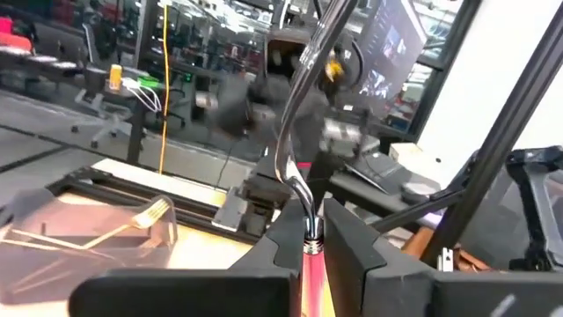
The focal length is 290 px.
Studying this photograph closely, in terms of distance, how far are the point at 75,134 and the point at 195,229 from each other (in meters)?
2.821

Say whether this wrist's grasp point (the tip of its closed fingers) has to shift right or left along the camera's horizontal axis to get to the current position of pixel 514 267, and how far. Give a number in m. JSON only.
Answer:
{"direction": "right", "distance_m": 0.501}

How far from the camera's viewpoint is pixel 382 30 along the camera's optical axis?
2.702 feet

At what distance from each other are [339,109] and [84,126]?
338.3 centimetres

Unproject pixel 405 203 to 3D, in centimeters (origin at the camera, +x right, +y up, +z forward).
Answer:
(37.9, -13.1, 88.2)

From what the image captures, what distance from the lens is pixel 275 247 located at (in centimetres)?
6.7

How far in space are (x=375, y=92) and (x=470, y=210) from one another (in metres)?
0.598

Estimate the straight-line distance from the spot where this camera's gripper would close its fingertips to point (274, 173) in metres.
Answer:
0.409

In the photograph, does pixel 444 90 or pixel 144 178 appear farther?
pixel 444 90

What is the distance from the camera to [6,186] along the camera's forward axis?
1.773m

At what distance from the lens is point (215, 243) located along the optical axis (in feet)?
1.727

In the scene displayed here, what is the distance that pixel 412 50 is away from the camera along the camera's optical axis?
109.6 cm

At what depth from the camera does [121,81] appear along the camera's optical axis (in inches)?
70.83

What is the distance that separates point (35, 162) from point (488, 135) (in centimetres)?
273.6

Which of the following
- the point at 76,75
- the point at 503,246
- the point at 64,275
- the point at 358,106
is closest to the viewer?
the point at 358,106

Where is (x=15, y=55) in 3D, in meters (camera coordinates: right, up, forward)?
(-1.474, 0.584, 1.551)

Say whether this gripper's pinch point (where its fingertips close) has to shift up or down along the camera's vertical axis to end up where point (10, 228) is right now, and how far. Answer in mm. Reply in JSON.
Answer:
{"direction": "down", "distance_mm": 61}

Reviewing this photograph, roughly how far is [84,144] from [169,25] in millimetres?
1567

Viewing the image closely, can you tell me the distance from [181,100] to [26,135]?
1.467 m

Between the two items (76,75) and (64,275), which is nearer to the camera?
(64,275)

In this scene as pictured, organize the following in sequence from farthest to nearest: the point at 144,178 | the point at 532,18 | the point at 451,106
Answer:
the point at 451,106 → the point at 532,18 → the point at 144,178

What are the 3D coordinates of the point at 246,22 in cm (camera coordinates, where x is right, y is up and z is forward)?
(-42.1, 157.2, 320.7)

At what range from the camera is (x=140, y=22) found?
2.948 metres

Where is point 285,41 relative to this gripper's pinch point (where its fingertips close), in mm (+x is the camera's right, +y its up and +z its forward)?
(-9, 132, 158)

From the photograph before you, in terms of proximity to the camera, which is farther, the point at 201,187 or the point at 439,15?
the point at 439,15

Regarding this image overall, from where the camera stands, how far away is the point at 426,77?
3378 millimetres

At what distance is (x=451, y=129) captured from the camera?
9.311 feet
